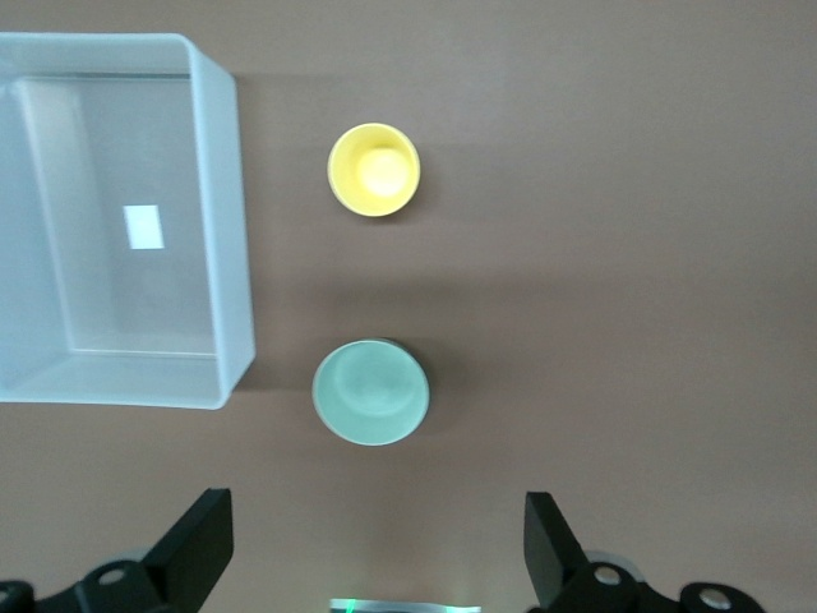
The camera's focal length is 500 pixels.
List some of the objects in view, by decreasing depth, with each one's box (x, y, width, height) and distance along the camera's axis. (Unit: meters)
clear plastic bin: [0, 33, 254, 376]; 0.541 m
yellow cup: [328, 123, 92, 94]; 0.496 m

